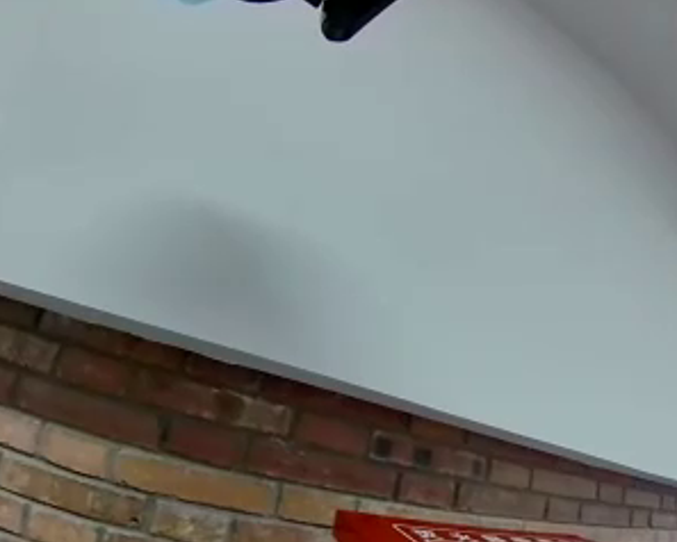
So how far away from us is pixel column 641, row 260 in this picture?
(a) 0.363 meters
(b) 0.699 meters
b
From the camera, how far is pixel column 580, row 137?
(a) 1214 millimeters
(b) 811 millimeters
b
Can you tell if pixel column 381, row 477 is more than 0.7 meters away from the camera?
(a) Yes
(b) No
b
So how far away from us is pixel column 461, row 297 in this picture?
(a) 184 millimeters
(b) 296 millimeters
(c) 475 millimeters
c
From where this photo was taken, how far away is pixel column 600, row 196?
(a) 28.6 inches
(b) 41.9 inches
a
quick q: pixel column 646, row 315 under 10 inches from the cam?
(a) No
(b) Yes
a
